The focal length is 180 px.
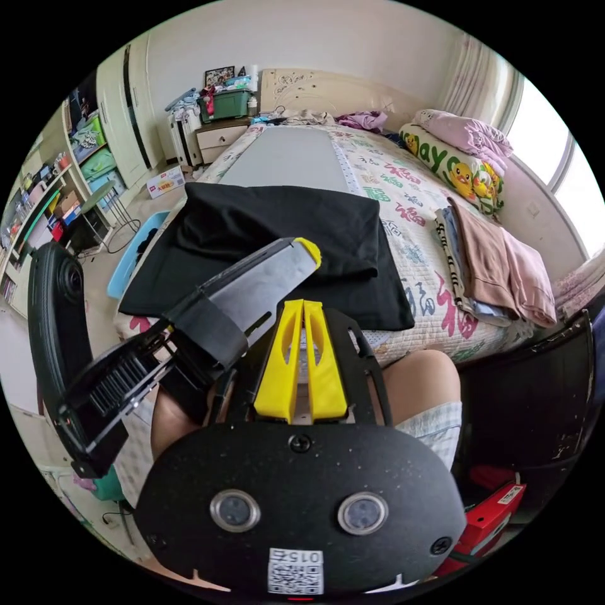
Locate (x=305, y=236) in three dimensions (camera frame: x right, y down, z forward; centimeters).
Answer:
(-0.3, -21.6, 49.6)

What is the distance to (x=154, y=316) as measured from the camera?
1.209ft

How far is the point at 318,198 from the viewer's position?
0.576 m

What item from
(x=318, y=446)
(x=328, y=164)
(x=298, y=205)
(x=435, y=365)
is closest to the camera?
(x=318, y=446)

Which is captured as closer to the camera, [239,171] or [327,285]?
[327,285]

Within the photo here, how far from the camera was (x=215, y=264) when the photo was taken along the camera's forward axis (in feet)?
1.450

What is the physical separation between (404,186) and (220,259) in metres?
1.094

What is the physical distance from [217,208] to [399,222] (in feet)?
2.238

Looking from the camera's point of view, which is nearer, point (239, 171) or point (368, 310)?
point (368, 310)

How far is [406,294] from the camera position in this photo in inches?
19.20

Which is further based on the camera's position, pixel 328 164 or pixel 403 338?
pixel 328 164

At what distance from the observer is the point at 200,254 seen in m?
0.448

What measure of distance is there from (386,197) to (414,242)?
1.018ft

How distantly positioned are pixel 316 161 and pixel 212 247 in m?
0.826

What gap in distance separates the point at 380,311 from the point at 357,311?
69 mm

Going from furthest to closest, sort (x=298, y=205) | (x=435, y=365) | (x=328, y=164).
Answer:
1. (x=328, y=164)
2. (x=298, y=205)
3. (x=435, y=365)

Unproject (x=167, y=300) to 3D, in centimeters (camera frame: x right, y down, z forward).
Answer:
(-36.2, -2.6, 38.4)

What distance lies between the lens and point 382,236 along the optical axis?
0.570 m

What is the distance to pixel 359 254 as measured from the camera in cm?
48.7

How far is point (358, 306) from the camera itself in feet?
1.413

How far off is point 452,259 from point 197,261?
0.919 metres

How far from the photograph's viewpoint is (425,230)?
64.7 centimetres

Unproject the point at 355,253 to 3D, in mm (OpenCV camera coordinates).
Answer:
(138, -162, 485)
